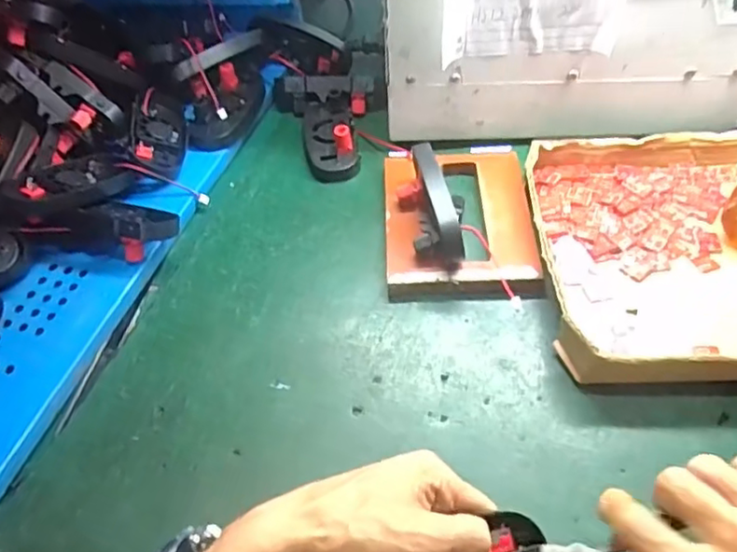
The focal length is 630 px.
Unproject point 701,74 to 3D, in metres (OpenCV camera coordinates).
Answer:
(0.282, -0.171, 0.535)

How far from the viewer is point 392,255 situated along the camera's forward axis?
0.51 meters

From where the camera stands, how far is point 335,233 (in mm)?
549

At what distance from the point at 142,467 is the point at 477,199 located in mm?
339

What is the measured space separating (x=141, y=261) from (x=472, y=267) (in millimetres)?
270

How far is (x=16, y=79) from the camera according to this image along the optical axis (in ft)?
1.77

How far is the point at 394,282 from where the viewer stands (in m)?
0.49

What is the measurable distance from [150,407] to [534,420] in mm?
270

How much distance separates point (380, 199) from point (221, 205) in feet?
0.47

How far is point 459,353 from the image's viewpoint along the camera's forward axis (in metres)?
0.46

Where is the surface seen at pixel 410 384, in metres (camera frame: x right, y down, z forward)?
(0.030, 0.077, 0.451)

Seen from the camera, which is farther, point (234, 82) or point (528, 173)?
point (234, 82)

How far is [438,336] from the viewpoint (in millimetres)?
475

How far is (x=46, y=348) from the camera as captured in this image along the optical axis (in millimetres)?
478

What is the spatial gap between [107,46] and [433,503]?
594mm

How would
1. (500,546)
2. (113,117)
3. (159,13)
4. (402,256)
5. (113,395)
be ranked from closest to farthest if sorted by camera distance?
(500,546) → (113,395) → (402,256) → (113,117) → (159,13)

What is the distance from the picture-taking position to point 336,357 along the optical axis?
46.9cm

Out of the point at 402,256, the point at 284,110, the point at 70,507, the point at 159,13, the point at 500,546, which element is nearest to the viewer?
the point at 500,546

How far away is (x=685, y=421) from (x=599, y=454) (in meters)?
0.07

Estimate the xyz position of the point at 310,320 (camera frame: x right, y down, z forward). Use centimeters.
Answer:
(-4.5, 3.5, 49.3)

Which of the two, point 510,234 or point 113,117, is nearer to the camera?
point 510,234

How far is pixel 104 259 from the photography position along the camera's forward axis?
519 mm

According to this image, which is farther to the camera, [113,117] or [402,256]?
[113,117]
